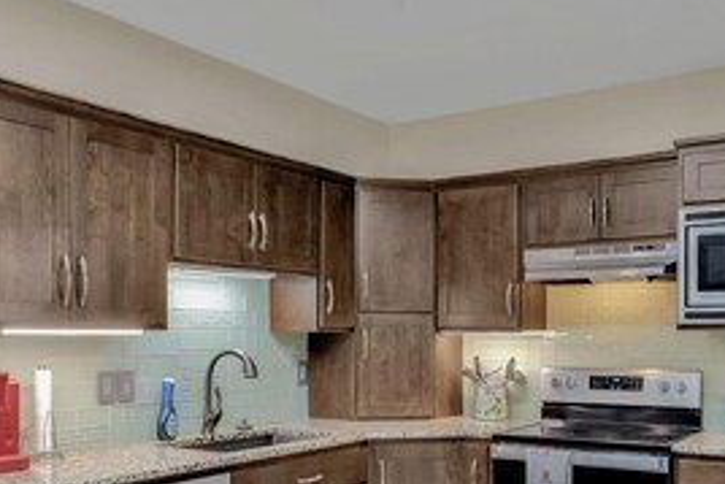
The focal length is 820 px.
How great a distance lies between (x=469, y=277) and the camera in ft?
13.6

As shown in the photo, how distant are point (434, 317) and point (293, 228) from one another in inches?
34.8

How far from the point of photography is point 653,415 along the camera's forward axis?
12.4 feet

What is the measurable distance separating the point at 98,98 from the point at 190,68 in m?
0.54

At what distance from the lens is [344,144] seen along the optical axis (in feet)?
14.8

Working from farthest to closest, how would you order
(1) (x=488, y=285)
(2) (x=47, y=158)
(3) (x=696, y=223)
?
(1) (x=488, y=285), (3) (x=696, y=223), (2) (x=47, y=158)

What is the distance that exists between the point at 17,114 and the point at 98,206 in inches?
16.1

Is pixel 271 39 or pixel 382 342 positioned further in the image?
pixel 382 342

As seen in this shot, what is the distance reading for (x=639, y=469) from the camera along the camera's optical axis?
10.6 ft

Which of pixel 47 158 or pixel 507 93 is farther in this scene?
pixel 507 93

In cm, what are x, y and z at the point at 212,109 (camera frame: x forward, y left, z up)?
(373, 66, 57)

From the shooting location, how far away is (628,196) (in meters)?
3.78

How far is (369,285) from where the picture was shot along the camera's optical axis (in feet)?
13.7

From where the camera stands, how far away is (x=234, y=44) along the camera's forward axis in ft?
11.8

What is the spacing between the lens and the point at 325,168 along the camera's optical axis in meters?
4.17

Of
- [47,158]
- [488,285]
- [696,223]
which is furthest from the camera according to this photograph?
[488,285]

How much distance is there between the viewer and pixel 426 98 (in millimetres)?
4341

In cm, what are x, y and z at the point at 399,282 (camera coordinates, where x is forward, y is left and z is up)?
(420, -19, -22)

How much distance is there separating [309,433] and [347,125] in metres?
1.72

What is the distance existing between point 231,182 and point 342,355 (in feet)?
3.75

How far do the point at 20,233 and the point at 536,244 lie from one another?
7.68ft

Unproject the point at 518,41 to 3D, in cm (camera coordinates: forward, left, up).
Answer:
(352, -65, 82)
